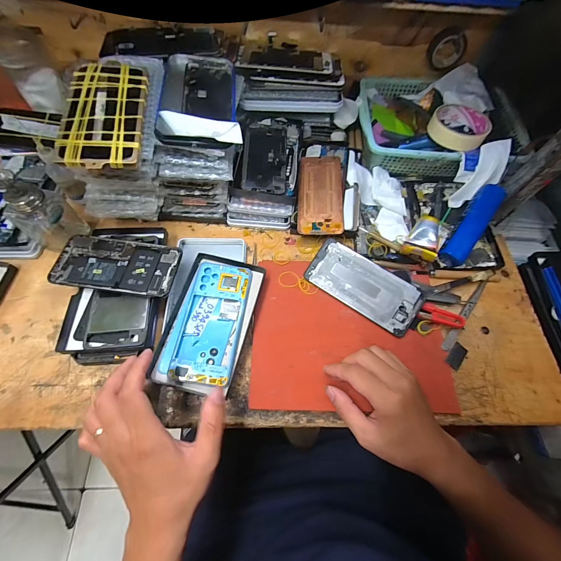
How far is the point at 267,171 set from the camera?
0.433m

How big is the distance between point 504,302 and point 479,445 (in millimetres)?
608

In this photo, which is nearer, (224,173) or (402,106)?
(224,173)

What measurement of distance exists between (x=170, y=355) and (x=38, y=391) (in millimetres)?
159

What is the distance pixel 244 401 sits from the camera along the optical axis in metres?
0.345

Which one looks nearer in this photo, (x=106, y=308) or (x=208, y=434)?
(x=208, y=434)

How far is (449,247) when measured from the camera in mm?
416

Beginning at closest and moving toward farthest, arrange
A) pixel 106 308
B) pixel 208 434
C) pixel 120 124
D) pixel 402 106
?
pixel 208 434 < pixel 120 124 < pixel 106 308 < pixel 402 106

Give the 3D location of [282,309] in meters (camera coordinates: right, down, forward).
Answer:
(0.002, 0.040, 0.392)

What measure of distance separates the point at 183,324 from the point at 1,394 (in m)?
0.220

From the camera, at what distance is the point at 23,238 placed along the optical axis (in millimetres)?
402

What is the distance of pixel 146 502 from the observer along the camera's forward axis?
0.814 ft

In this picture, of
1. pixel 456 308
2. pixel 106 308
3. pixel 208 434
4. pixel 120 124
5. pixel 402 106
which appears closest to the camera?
pixel 208 434

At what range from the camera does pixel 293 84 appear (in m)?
0.455

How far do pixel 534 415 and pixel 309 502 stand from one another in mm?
315

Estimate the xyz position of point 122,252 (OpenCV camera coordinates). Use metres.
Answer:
(-0.212, -0.037, 0.382)

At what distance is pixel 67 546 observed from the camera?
79.3 centimetres

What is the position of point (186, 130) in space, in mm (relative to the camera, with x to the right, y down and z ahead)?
(-113, -181, 344)

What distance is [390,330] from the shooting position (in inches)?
14.99

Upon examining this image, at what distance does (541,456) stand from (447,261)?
331mm

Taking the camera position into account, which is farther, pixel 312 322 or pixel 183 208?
pixel 183 208

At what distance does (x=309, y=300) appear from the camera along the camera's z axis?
1.316 feet

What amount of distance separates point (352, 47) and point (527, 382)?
0.560 m
